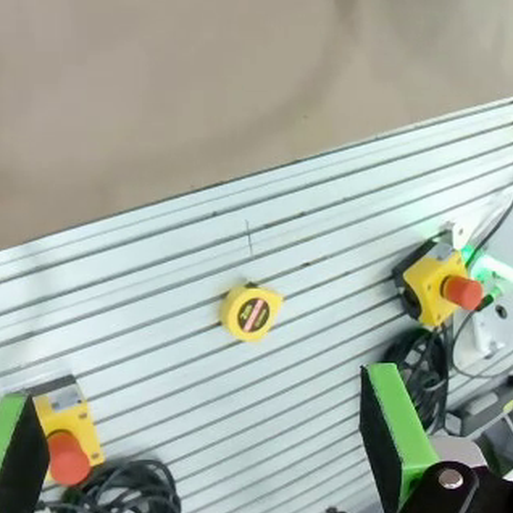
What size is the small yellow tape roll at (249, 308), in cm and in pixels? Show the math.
Real size: about 5.8 cm
Edge pixels: (237, 338), (258, 288)
Size in the image = sqrt((258 - 237)^2 + (338 - 288)^2) = 54 px
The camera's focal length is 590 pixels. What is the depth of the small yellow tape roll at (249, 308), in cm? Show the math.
Depth = focal length * real size / size in the image = 590 * 5.8 / 54 = 63.4 cm
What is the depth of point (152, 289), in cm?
58.5
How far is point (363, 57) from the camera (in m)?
0.457
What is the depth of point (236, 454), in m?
0.691
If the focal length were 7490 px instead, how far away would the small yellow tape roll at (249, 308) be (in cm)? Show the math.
Depth = focal length * real size / size in the image = 7490 * 5.8 / 54 = 804.5 cm
